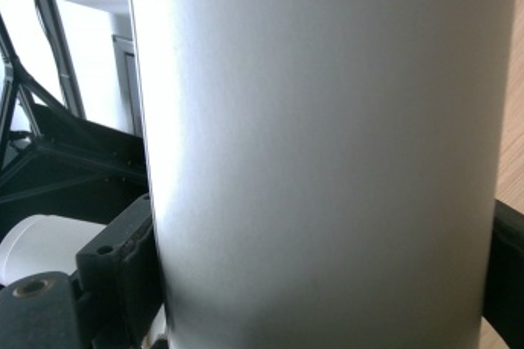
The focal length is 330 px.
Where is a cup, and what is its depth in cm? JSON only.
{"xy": [326, 174], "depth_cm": 5.6}
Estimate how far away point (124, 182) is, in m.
1.710
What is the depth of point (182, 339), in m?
0.071
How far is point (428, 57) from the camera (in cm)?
5.3
